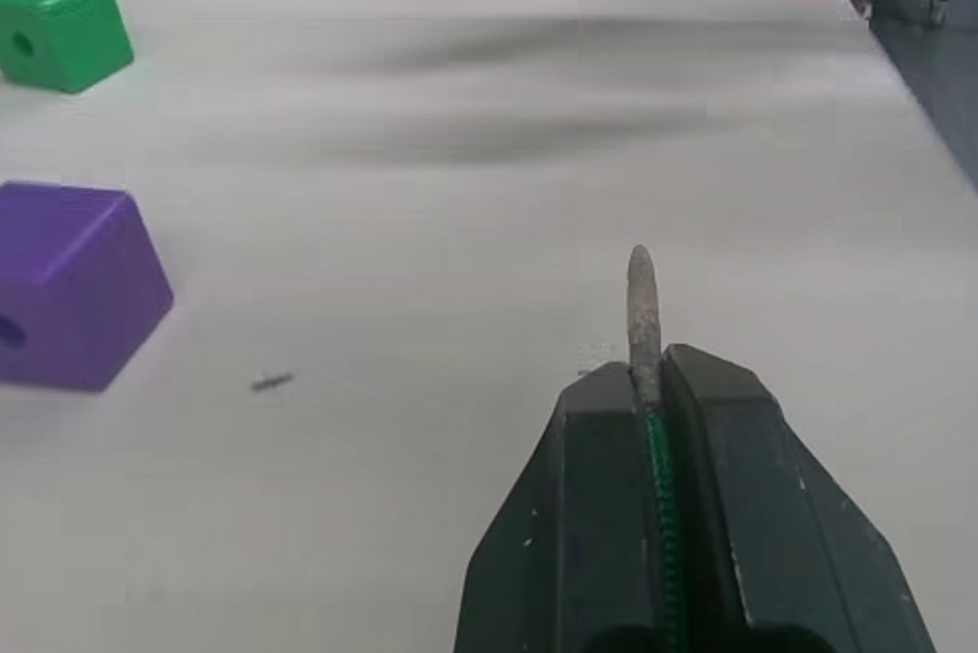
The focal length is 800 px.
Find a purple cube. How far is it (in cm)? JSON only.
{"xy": [49, 290], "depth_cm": 14.2}
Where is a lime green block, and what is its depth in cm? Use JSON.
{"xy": [49, 23], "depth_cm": 24.0}
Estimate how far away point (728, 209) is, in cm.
20.5
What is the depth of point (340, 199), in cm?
20.7
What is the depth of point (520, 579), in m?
0.065
